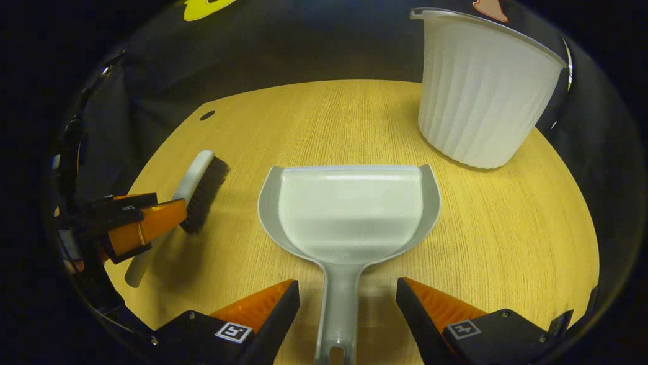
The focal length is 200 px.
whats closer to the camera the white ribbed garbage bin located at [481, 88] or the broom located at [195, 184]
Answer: The white ribbed garbage bin
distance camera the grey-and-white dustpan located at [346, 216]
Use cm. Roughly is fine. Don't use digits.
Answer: Twenty-two centimetres
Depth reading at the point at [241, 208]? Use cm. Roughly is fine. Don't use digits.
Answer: Twenty-six centimetres
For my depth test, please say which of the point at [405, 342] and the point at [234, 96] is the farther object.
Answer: The point at [234, 96]
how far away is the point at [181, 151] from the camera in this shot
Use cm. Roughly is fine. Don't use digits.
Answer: Forty-one centimetres
